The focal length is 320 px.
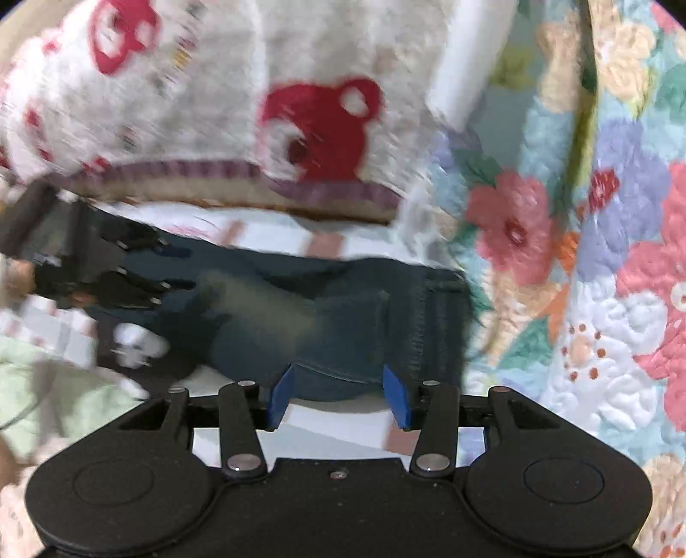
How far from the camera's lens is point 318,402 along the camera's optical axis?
0.415 metres

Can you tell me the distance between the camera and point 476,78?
0.728 feet

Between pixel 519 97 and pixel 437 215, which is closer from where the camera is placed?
pixel 519 97

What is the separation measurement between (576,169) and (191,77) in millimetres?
546

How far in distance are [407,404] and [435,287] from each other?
1.160 ft

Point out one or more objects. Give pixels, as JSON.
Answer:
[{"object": "pale green cloth", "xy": [52, 378]}]

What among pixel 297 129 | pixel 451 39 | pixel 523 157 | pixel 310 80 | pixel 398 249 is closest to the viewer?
pixel 451 39

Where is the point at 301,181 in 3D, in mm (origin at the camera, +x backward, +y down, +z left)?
(-464, -179, 59)

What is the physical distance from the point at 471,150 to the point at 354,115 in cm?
16.6

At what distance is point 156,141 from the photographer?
489 mm

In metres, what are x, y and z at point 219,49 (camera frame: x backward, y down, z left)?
(-0.326, -0.353, 0.170)

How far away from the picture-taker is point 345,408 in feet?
1.341

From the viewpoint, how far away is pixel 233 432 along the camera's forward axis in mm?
68

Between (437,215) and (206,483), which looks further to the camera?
(437,215)

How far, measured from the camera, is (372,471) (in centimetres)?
5.7

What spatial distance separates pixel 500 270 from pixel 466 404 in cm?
36.9

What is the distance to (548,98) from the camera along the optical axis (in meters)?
0.224

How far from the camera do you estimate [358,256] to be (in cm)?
48.1
